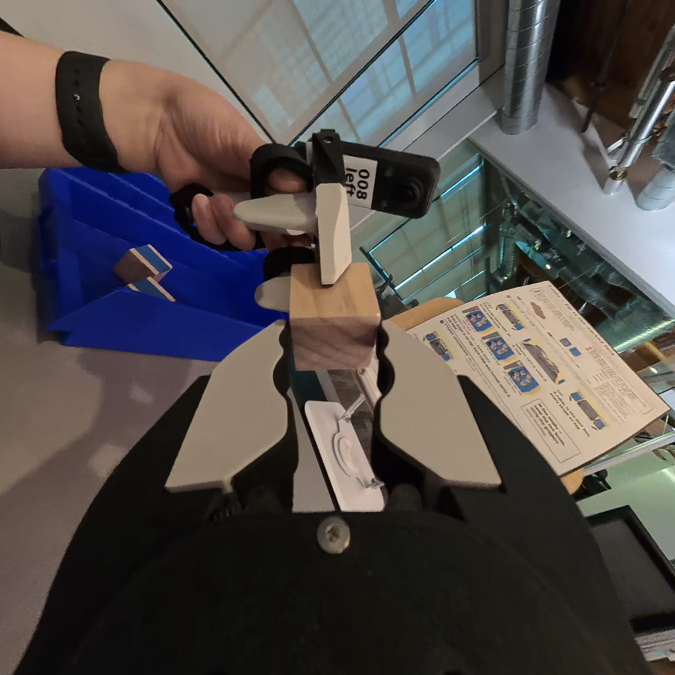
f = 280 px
(1) At what distance from the camera does the spot at 473,74 appear, in meters? Answer in a sentence.
Solution: The camera is 2.88 m from the spot at 473,74.
(2) Compared to the spot at 232,408, how much farther from the lens is the spot at 64,244, in meters? Answer in a sentence.
Solution: The spot at 64,244 is farther by 0.18 m.
(3) Please tell me the depth of the spot at 359,54 as seen from the camera. Use meters. Tell me briefly.
Solution: Approximately 2.42 m.
(4) Could you figure out which of the spot at 80,60 and the spot at 328,55 is farther away? Answer in a sentence.
Solution: The spot at 328,55 lies farther out.
(5) how far is the spot at 468,21 from the spot at 64,244 in real life
Use meters. Tell me briefly.
Solution: About 3.89 m, straight-line.
(6) I want to know how far the spot at 468,21 is from the camera. Use meters. Tell me briefly.
Solution: Maybe 2.57 m.
(7) how far the spot at 359,54 from the spot at 80,60
Use meters. Answer in a sentence.
Solution: It comes to 3.20 m.
